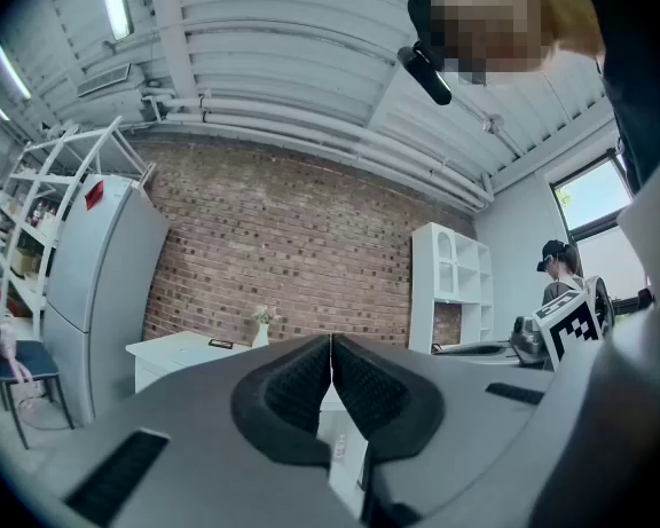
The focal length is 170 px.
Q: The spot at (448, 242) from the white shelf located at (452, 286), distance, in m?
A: It's about 0.4 m.
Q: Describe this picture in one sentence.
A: A wide fisheye view from a gripper shows a room with a brick wall, a grey fridge, white shelving, a white table with a vase of flowers, and a person in a dark cap near a window.
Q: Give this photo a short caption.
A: Gripper's view of a brick-walled room
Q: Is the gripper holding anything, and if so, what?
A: It doesn't appear to be holding anything; its dark, textured fingertips are close together with no clear object between them.
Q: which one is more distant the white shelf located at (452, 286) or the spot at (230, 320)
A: The white shelf located at (452, 286).
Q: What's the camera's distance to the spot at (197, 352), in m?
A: 0.8 m.
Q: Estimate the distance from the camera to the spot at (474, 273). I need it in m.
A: That's 1.6 m.
